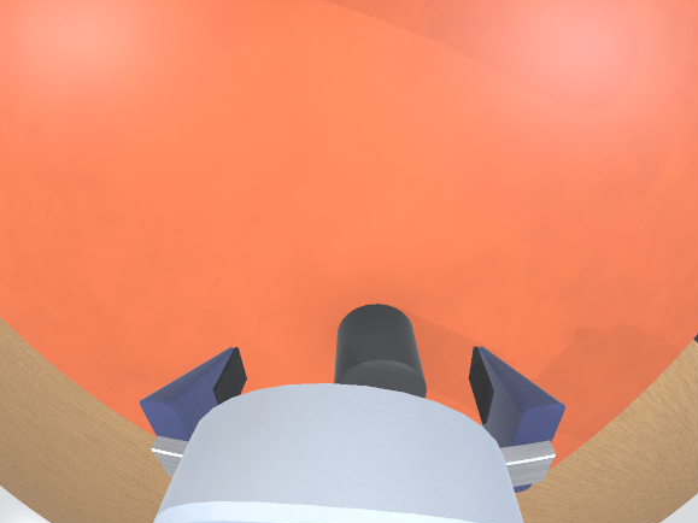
Would the gripper still be short of the spot at pixel [438, 123] after advancing 100 mm in the direction it points? Reply YES or NO.
Answer:
NO
Tell me the sideways offset of the spot at pixel [453, 42] relative to the end effector.
Answer:
right: 42 mm
Would you say the spot at pixel [481, 309] is less than 200 mm from the gripper's fingertips? Reply YES or NO.
Answer:
YES
Exercise: find the lateral displacement from the fingertips to the cylinder.
Answer:
right: 9 mm
For the spot at pixel [438, 123], what's the left/right correction for the gripper?
Answer:
right: 36 mm
Compute the distance along the gripper's forward axis from the finger tips to the cylinder.
Answer:
approximately 23 mm
How much does the wrist need to advance for the fingertips to be even with the spot at pixel [453, 42]?
Answer:
approximately 63 mm
